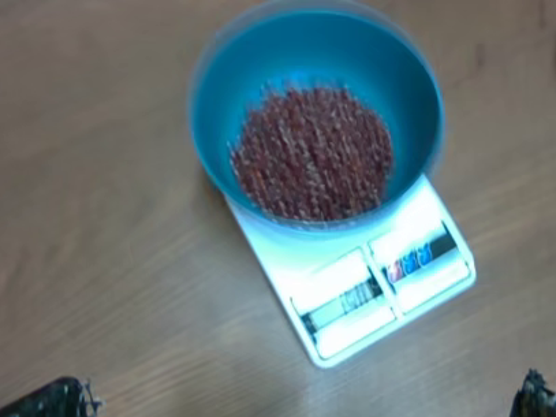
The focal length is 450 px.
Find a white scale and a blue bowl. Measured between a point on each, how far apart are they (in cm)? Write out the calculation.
White scale: pixel (359, 279), depth ≈ 34.8 cm
Blue bowl: pixel (308, 43), depth ≈ 33.3 cm
Difference in the image plane ≈ 18.3 cm
Depth difference = 34.8 − 33.3 = 1.5 cm
Total distance = √(difference in the image plane² + depth difference²) = √(18.3² + 1.5²) = 18.4 cm
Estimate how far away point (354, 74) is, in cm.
35.2
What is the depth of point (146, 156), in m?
0.389
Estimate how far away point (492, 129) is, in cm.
40.9
